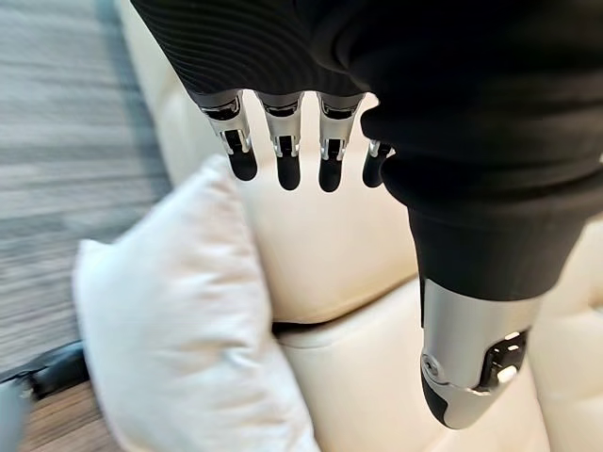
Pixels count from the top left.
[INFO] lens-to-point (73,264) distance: 49.9 cm
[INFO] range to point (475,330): 6.2 cm
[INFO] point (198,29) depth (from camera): 6.6 cm
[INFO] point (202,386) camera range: 29.9 cm
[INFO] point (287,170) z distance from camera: 18.7 cm
